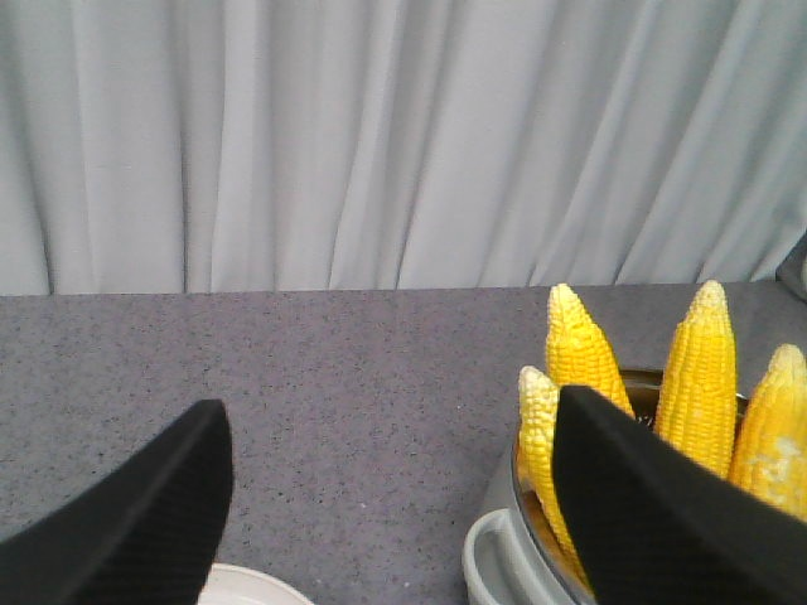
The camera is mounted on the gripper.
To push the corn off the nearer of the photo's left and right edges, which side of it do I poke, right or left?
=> left
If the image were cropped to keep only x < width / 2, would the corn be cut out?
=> yes
